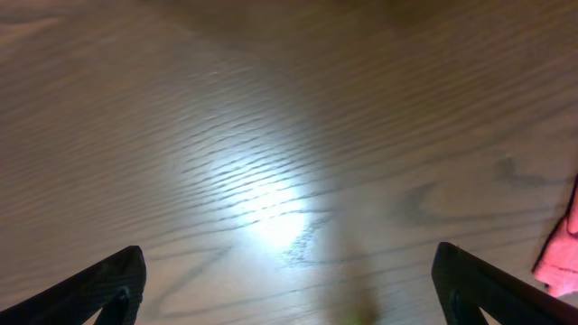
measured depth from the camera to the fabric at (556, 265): 24 centimeters
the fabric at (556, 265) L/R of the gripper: right
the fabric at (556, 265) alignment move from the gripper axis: 22 centimeters right, 11 centimeters down
